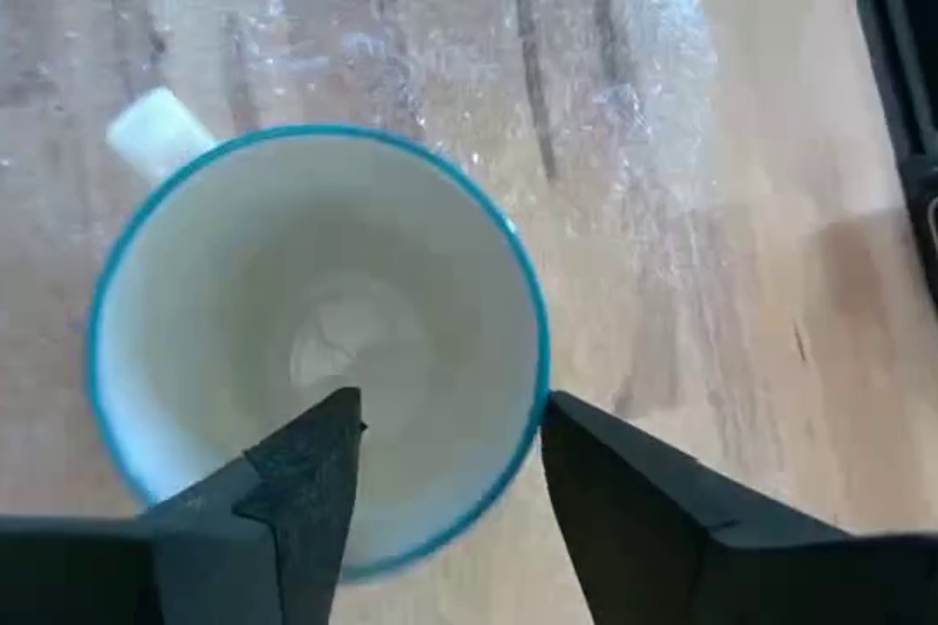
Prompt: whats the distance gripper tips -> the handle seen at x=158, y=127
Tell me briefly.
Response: 17.3 cm in a straight line.

